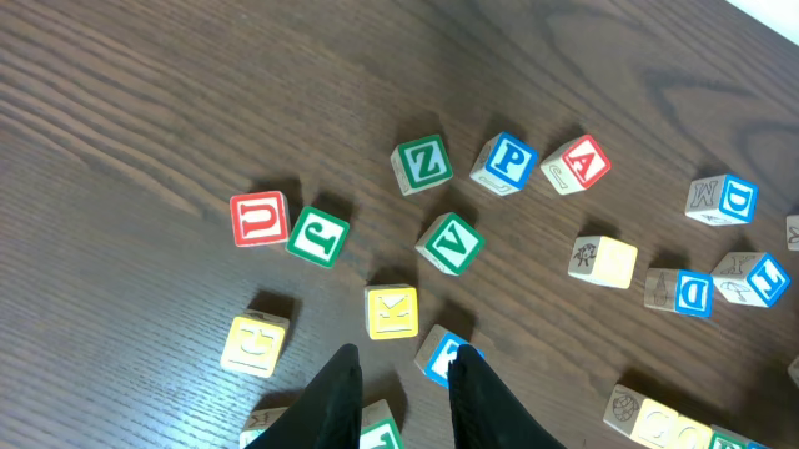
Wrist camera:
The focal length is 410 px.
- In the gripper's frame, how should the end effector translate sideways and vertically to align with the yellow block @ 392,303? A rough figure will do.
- Go 0.01 m to the left and 0.08 m down.
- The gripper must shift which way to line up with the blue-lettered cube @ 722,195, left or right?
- From what I can see, right.
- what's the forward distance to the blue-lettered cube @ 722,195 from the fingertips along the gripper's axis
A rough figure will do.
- Roughly 0.21 m ahead of the tips.
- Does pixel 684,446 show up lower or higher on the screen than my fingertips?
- In the picture, pixel 684,446 appears lower than the fingertips.
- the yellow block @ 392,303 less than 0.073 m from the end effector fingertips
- no
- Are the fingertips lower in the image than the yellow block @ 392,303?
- Yes.
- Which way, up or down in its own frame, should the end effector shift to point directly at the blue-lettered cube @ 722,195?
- The gripper should go down.
